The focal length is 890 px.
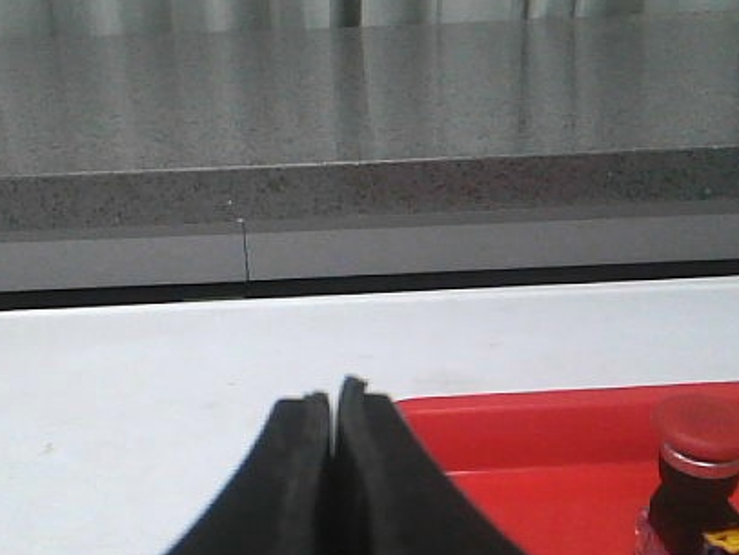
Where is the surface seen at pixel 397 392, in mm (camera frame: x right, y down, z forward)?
(16, 67, 522)

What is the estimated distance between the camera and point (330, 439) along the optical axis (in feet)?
0.379

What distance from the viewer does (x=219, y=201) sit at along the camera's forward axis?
61.0 centimetres

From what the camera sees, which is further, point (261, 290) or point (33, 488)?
point (261, 290)

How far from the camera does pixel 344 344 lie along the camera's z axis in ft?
1.886

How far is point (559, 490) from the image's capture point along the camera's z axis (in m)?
0.434

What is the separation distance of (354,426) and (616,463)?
0.369 m

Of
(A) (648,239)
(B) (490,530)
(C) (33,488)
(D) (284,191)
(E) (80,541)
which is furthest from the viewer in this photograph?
(A) (648,239)

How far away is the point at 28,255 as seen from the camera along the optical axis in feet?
2.050

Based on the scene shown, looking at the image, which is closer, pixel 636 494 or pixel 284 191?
pixel 636 494

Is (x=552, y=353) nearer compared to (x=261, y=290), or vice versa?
(x=552, y=353)

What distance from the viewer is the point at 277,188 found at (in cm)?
60.9

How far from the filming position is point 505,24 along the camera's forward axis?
3.843 feet

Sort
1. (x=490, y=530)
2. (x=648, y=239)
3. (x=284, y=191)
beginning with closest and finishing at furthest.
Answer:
1. (x=490, y=530)
2. (x=284, y=191)
3. (x=648, y=239)

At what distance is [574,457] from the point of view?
449 mm

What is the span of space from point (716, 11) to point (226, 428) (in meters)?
1.029

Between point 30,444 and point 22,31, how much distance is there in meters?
0.831

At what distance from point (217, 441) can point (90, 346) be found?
0.475 ft

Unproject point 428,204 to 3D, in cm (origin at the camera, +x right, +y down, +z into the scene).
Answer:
(4.1, -5.1, 62.1)

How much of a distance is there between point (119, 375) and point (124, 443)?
73mm

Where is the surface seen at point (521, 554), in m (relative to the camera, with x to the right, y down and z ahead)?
(0.013, 0.024, 0.080)

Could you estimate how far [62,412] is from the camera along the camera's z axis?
506 mm

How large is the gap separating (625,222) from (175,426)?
34.7 centimetres
